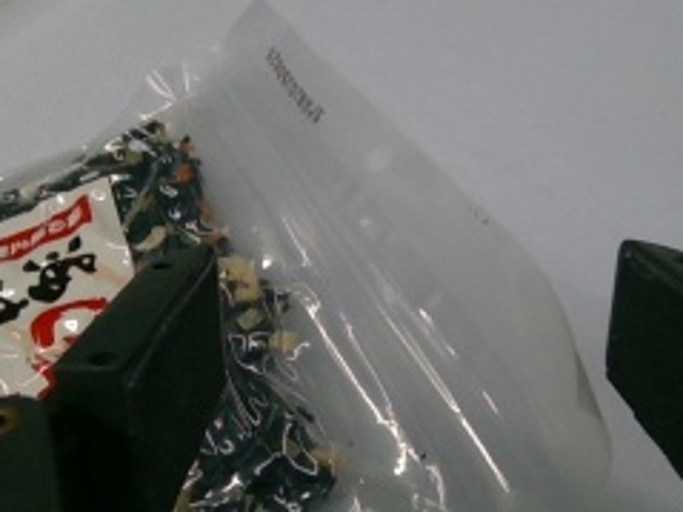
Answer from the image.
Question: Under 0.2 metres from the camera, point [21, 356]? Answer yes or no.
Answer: yes

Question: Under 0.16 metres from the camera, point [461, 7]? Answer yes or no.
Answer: no

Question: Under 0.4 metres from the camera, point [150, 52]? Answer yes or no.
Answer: yes

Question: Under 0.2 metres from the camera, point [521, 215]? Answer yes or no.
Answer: yes

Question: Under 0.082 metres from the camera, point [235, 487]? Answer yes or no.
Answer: no

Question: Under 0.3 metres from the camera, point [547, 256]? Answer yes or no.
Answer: yes

